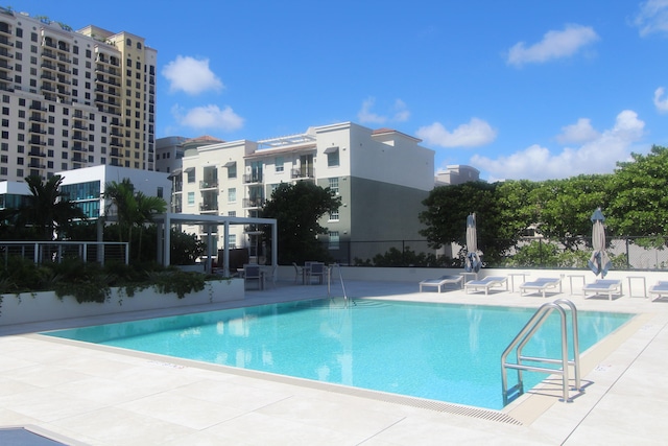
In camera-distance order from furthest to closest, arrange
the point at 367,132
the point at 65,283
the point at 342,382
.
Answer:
1. the point at 367,132
2. the point at 65,283
3. the point at 342,382

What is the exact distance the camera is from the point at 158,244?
779 inches

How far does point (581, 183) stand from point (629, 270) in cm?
690

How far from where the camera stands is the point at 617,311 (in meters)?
13.3

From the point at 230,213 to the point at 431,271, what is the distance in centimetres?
2908

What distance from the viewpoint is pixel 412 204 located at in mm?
47375

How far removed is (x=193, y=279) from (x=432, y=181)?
127ft

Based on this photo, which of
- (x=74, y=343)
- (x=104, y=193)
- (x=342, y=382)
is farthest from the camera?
(x=104, y=193)

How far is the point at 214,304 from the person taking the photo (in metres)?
15.2

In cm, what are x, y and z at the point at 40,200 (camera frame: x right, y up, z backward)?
(-1021, 80, -1852)

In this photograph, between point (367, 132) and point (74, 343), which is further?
point (367, 132)

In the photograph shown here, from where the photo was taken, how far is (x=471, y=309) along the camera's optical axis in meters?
14.9

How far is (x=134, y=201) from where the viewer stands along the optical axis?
17.5 meters

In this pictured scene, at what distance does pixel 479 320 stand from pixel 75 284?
969 centimetres

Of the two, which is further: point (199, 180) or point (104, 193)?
point (199, 180)

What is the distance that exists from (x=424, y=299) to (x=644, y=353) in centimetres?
939

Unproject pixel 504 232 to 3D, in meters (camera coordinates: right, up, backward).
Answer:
(8.38, -0.46, -26.17)

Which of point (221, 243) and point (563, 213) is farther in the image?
point (221, 243)

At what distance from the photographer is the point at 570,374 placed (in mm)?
6574

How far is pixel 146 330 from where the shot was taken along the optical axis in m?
11.2

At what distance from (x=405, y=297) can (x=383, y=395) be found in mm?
12327

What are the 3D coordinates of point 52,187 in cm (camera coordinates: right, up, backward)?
(-988, 125, -1872)

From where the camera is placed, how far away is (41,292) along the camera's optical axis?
11773 millimetres
